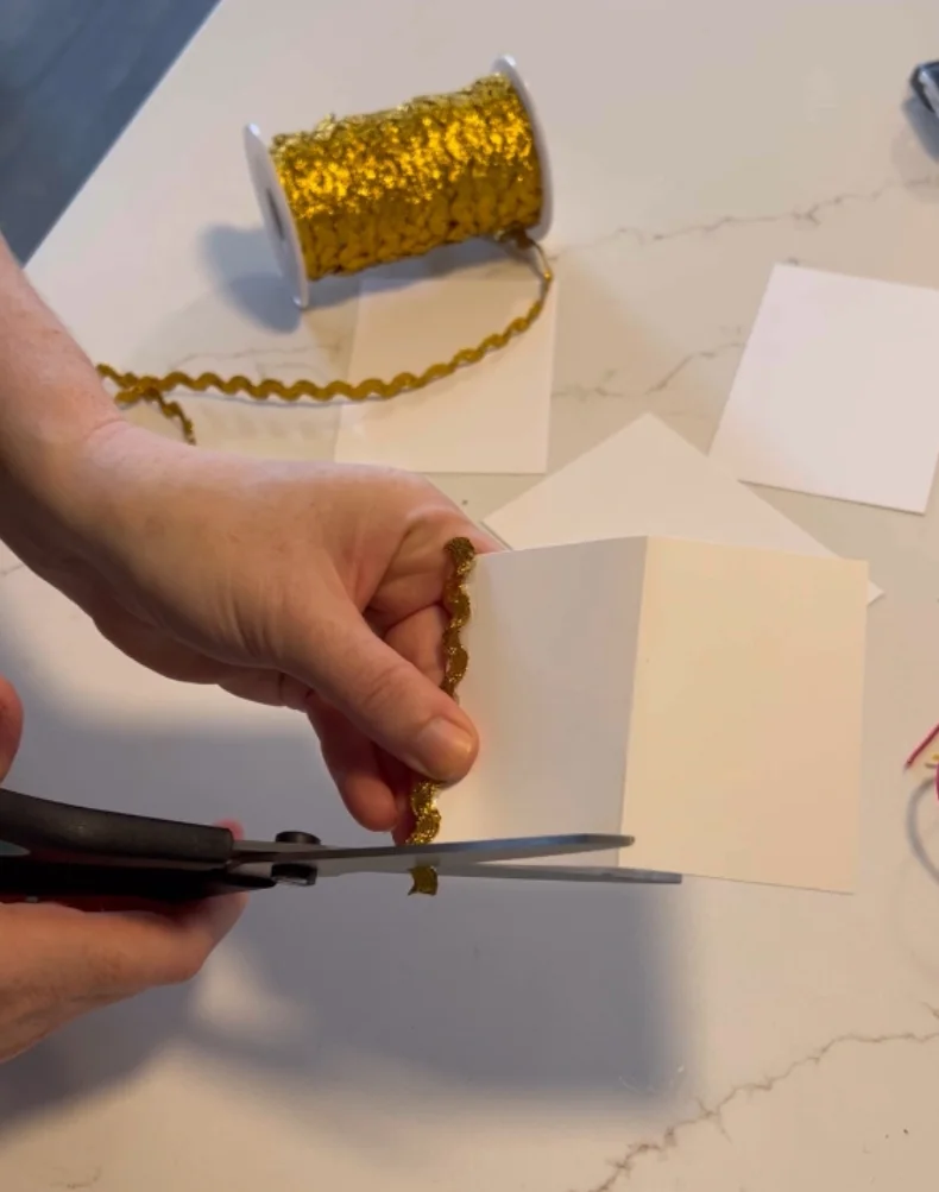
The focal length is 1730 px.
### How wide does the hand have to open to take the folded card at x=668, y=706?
9.9 centimetres

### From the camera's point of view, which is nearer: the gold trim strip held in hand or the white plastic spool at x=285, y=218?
The gold trim strip held in hand

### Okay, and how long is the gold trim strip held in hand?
9.6 centimetres

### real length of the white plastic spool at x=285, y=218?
9.9 centimetres

